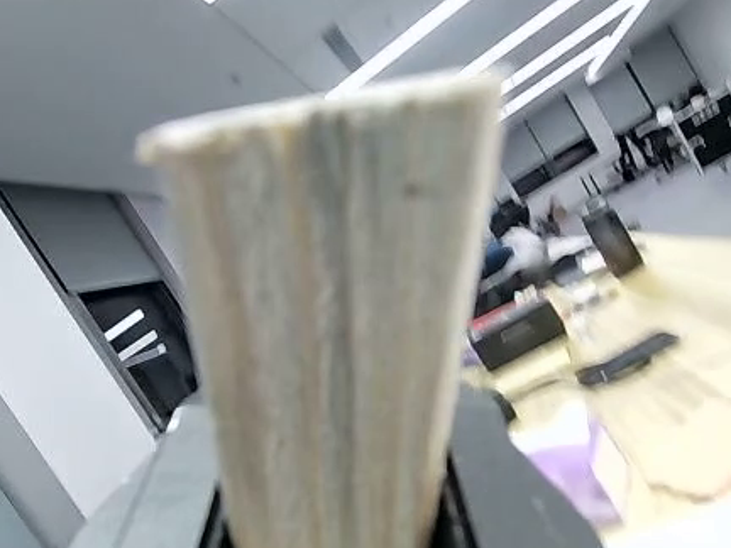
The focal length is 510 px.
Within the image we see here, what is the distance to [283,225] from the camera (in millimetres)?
47

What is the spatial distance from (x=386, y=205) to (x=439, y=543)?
0.144 ft

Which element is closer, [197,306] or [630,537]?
[197,306]

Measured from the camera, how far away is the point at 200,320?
0.165 feet

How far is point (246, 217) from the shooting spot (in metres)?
0.05

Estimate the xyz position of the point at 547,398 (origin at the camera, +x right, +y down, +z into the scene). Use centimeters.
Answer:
(29.3, 20.1, 82.2)

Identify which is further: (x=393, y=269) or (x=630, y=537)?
(x=630, y=537)

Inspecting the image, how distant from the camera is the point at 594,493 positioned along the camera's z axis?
0.46m

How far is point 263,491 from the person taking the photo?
56mm

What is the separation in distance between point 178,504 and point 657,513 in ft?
1.65

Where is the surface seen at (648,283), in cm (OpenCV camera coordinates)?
(60.2, 2.4, 113.7)

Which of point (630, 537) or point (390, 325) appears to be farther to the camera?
point (630, 537)

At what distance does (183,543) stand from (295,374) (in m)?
0.03

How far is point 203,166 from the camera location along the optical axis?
45 millimetres

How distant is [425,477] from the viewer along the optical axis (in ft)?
0.19

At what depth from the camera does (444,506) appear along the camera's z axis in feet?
0.21

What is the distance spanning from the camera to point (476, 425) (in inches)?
2.91

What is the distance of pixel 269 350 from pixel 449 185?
0.076ft

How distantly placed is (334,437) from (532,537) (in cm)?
2.6

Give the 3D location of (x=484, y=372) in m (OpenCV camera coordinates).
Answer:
(0.275, 0.229, 1.177)
